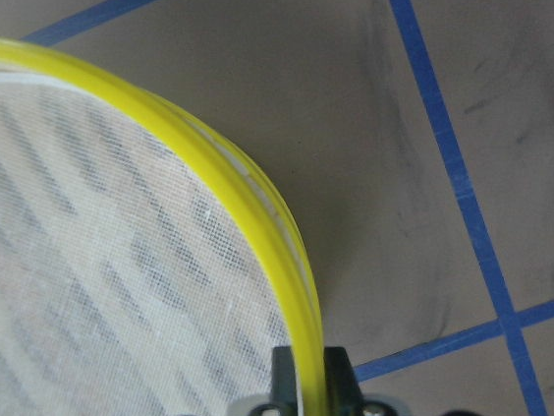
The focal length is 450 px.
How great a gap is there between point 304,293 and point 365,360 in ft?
0.495

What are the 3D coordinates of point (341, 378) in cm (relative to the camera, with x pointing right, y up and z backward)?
(1.9, -5.0, -13.3)

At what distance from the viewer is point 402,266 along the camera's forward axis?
0.821ft

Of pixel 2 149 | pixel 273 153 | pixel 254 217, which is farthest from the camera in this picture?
pixel 273 153

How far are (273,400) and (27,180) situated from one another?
107mm

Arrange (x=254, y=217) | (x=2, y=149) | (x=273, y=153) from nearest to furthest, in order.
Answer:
1. (x=254, y=217)
2. (x=2, y=149)
3. (x=273, y=153)

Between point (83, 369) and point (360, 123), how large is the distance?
17.1cm

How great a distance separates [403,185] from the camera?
0.244 metres

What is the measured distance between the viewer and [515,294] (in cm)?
24.9

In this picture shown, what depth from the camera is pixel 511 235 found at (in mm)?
245

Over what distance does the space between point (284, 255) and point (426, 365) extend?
173 millimetres

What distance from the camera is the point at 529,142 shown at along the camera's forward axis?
0.237m

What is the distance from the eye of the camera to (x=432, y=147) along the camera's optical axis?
240 mm

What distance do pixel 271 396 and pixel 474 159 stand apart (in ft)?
0.572

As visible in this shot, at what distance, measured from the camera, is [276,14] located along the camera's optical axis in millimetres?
234

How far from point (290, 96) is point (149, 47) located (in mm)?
79

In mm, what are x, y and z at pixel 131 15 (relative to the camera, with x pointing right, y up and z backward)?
(-77, 101, -238)

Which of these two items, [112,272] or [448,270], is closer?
[112,272]

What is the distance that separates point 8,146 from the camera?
149 mm

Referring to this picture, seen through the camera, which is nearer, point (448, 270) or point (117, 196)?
point (117, 196)

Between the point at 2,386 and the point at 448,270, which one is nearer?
the point at 2,386

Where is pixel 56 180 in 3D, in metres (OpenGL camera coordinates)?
(-0.074, 0.009, -0.153)

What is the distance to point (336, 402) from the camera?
12.4 cm
